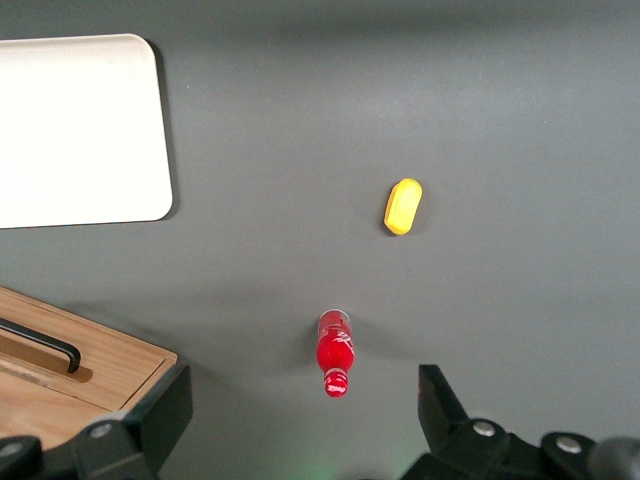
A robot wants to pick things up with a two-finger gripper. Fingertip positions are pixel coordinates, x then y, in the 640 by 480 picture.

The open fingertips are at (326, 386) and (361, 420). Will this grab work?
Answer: No

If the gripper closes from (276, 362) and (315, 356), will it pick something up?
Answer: No

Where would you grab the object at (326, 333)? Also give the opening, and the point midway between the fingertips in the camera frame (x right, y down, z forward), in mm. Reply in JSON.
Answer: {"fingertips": [[315, 370], [354, 366]], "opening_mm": 48, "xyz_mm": [13, 155, 467]}

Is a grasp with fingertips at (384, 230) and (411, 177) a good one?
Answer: Yes

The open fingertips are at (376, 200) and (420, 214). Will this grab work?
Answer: Yes

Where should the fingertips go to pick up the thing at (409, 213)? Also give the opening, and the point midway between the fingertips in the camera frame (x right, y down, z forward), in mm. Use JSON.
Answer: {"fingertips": [[376, 198], [422, 211]], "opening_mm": 74, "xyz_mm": [114, -54, 588]}

